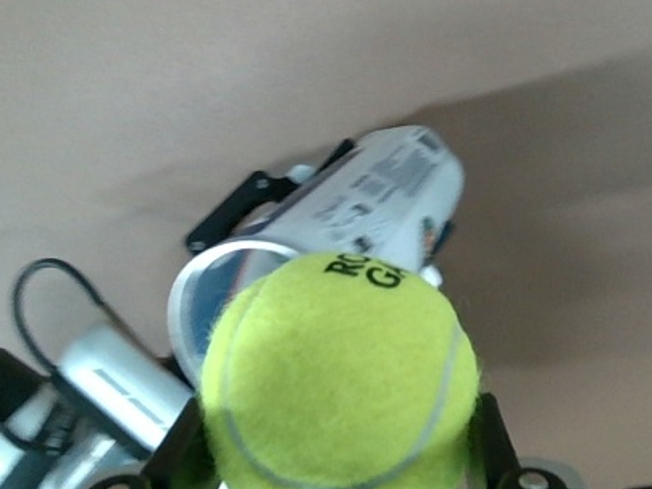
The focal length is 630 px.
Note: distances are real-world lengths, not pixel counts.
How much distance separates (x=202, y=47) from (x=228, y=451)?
0.341 meters

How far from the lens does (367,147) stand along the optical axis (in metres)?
0.326

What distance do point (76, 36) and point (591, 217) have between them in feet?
1.229

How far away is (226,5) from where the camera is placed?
397 mm

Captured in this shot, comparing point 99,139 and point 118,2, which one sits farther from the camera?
point 99,139

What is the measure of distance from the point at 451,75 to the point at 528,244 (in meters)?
0.119

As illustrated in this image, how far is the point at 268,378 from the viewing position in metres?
0.127

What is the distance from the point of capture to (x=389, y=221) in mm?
259

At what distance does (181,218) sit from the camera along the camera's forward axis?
49.0 cm

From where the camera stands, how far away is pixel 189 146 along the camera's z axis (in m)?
0.457

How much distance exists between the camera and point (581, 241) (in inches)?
14.86

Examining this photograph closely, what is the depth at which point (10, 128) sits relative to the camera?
51.6 cm

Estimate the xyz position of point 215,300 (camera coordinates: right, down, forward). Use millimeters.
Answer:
(-42, 21, 246)

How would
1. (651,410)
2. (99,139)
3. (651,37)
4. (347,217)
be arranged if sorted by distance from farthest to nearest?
1. (99,139)
2. (651,410)
3. (651,37)
4. (347,217)

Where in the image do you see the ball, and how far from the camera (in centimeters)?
(341,397), 12.3 centimeters

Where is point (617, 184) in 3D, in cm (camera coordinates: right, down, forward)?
(17.2, -3.5, 35.4)

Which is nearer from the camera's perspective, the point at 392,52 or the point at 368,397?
the point at 368,397

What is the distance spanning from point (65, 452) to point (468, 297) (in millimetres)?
260
